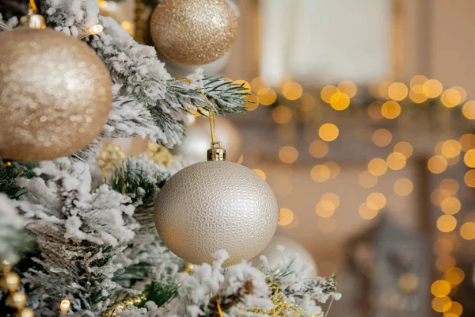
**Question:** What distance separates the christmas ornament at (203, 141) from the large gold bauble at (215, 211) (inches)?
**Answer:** 11.8 inches.

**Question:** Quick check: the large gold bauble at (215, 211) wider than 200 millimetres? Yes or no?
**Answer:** No.

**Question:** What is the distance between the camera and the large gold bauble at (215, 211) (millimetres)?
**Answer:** 416 millimetres.

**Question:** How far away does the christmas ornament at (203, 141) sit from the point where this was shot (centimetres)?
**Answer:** 70.9 centimetres.

